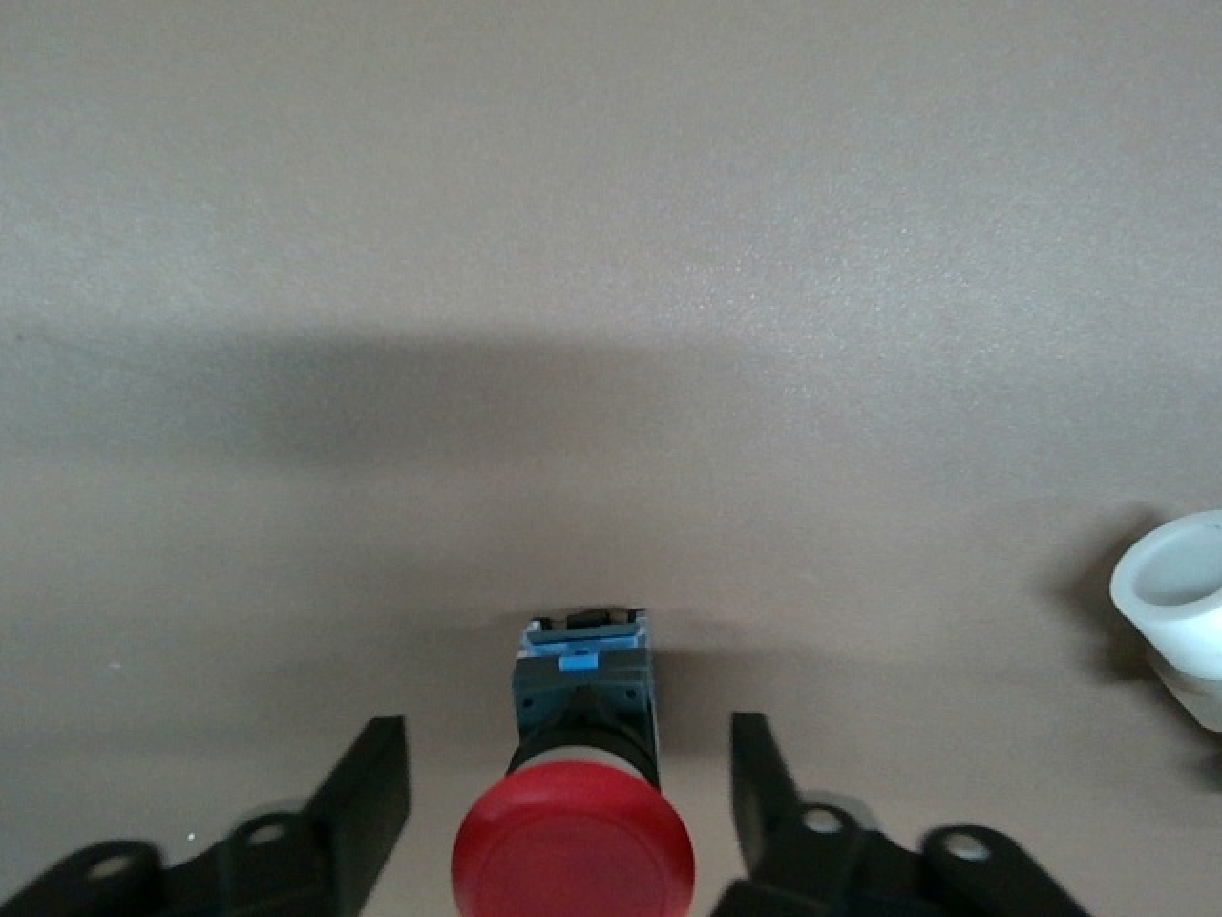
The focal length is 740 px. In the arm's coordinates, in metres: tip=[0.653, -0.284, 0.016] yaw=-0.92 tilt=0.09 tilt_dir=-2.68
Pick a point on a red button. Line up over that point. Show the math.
Red button: pixel (577, 858)
Where the gripper would land: (570, 746)
Gap right in the image ≈ 0.005 m
Gap up in the image ≈ 0.010 m (measured in the arm's xy plane; from this camera angle, the point appears below the landing spot)
Image right, in the arm's axes = (cos(yaw), sin(yaw)) = (cos(-0.92), sin(-0.92)) = (0.606, -0.796)
Image up, in the arm's axes = (-sin(yaw), cos(yaw)) = (0.796, 0.606)
Move = gap right × image right + gap up × image up = 0.005 × (0.606, -0.796) + 0.010 × (0.796, 0.606) = (0.011, 0.002) m
New position = tip + move = (0.653, -0.284) + (0.011, 0.002) = (0.664, -0.282) m
Distance to move = √(0.011² + 0.002²) = 0.011 m
Already lined up (within 0.02 m)? 0.011 < 0.02, so yes
